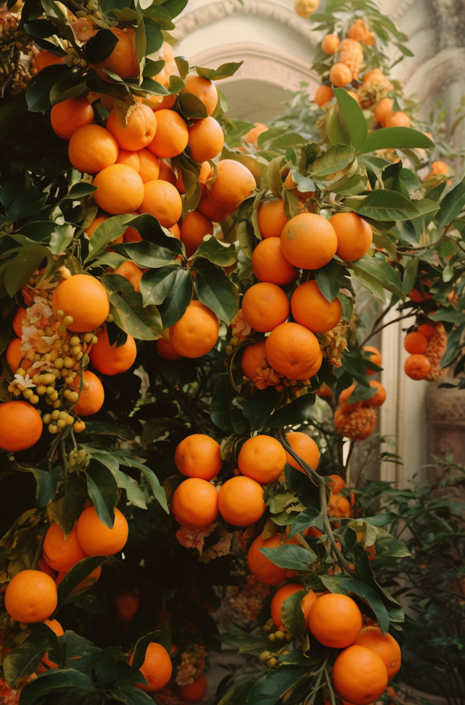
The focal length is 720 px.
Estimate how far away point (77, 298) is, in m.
0.820
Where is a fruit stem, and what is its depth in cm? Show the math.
Pixel: (322, 499)
Opposite edges: (281, 428), (348, 574)
Size in pixels = √((348 − 281)² + (574 − 428)²) = 161 px
Physical size ≈ 21.5 cm
Depth = focal length × physical size / size in pixels = 720 × 21.5 / 161 = 96.1 cm
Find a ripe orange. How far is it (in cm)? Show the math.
Pixel: (81, 302)
Opposite edges: (62, 281), (100, 325)
Size in pixels = √((100 − 62)² + (325 − 281)²) = 58 px
Physical size ≈ 6.7 cm
Depth = focal length × physical size / size in pixels = 720 × 6.7 / 58 = 83.2 cm
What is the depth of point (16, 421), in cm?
83.1
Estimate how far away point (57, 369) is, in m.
0.844
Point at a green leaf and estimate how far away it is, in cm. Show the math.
Pixel: (395, 139)
Opposite edges: (362, 144), (429, 138)
Size in pixels = √((429 − 362)² + (144 − 138)²) = 67 px
Physical size ≈ 9.6 cm
Depth = focal length × physical size / size in pixels = 720 × 9.6 / 67 = 103.2 cm
